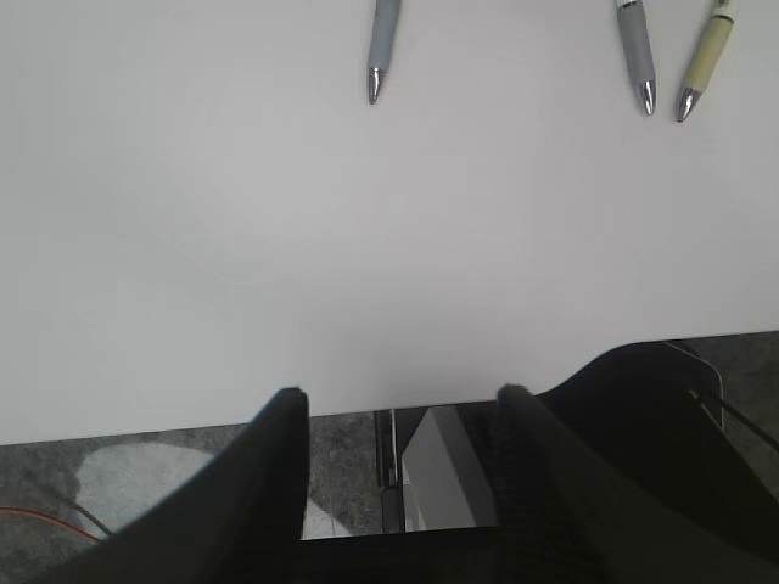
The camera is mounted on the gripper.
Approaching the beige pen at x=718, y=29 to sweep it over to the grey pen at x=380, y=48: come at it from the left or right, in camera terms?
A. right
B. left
A.
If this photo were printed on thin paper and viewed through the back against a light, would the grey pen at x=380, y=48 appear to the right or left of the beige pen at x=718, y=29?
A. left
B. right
B.
